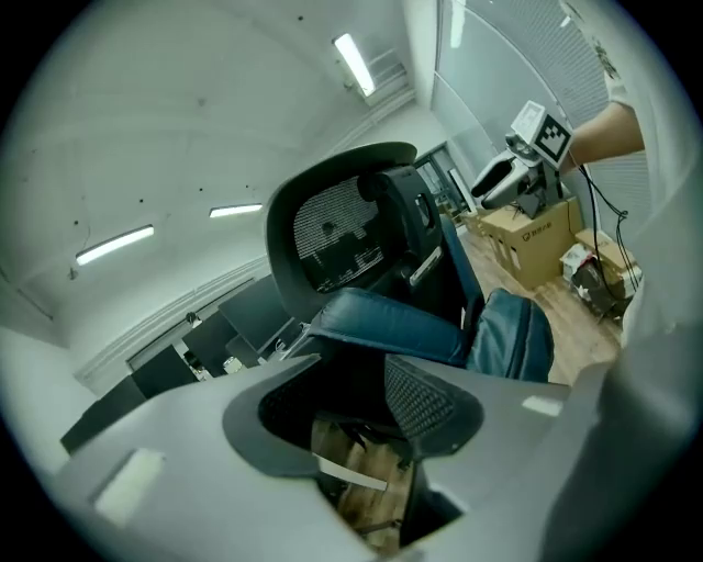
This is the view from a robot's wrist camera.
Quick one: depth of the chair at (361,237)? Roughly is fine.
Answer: About 8 inches.
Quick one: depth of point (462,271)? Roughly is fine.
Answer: About 10 inches.
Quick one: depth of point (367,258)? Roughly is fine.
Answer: About 8 inches.
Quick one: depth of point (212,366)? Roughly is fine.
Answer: About 30 inches.
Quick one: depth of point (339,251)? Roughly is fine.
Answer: About 8 inches.
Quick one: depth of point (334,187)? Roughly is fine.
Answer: About 7 inches.
